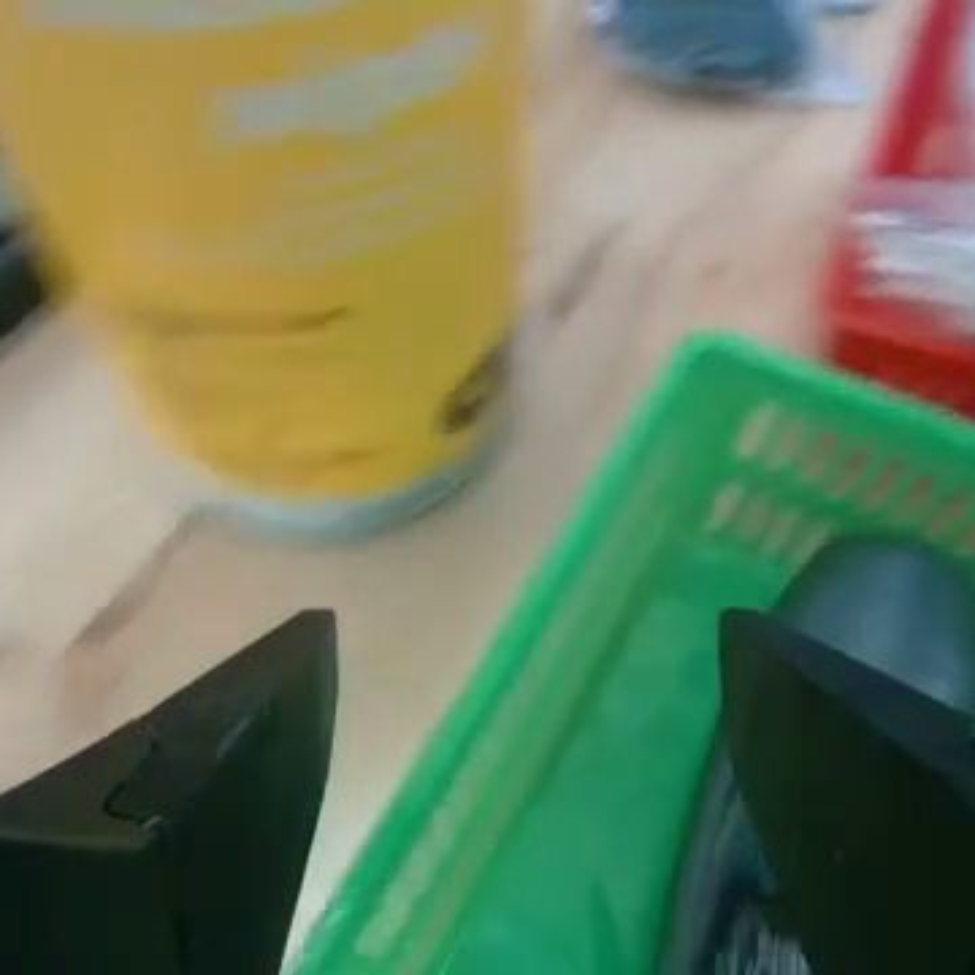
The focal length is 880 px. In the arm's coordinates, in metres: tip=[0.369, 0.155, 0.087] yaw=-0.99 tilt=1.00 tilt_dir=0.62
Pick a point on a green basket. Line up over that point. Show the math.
Green basket: pixel (518, 862)
Spot straight below the gripper: (538, 849)
Offset right in the image ≈ -0.005 m
Offset up in the image ≈ -0.003 m
Image right, in the arm's axes = (cos(yaw), sin(yaw)) = (cos(-0.99), sin(-0.99)) = (0.549, -0.836)
Image up, in the arm's axes = (-sin(yaw), cos(yaw)) = (0.836, 0.549)
Move = offset right × image right + offset up × image up = -0.005 × (0.549, -0.836) + (-0.003) × (0.836, 0.549) = (-0.005, 0.003) m
Goal = tip + move = (0.369, 0.155) + (-0.005, 0.003) = (0.364, 0.158) m
Distance to move = √((-0.005)² + 0.003²) = 0.006 m
Lined up to begin with (within 0.02 m)? 0.006 < 0.02, so yes
